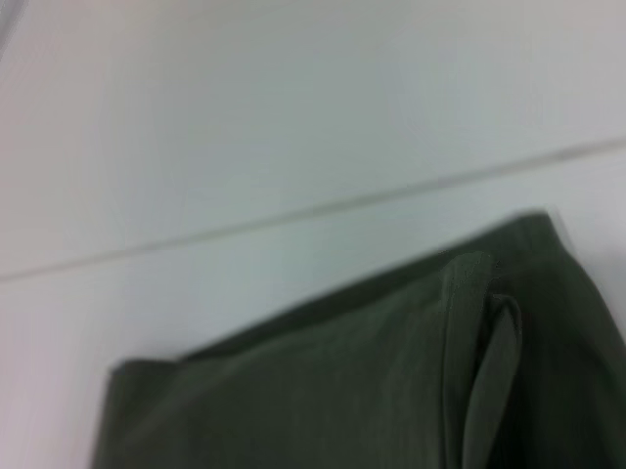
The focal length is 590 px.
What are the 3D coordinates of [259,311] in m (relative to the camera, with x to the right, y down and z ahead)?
(-0.033, 0.042, 0.332)

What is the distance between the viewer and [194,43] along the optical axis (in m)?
0.508

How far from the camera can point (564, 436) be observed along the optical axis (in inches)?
8.90

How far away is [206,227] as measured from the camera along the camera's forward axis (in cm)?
39.0

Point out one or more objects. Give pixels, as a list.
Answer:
- hem (479, 370)

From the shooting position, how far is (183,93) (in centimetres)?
48.2

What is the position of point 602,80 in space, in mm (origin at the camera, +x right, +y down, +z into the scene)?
(136, -75, 287)

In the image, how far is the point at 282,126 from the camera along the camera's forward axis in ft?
1.303

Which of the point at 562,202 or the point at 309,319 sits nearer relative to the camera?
the point at 562,202

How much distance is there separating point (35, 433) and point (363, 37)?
33.5 centimetres

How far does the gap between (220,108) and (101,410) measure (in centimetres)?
22.5

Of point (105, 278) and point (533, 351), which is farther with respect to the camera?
point (105, 278)

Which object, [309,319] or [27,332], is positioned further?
[27,332]

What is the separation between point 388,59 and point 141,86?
250 millimetres

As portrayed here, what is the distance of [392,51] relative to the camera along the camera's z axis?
14.72 inches

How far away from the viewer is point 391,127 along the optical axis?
345 mm

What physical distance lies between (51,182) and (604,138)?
1.468 feet

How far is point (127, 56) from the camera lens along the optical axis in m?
0.562
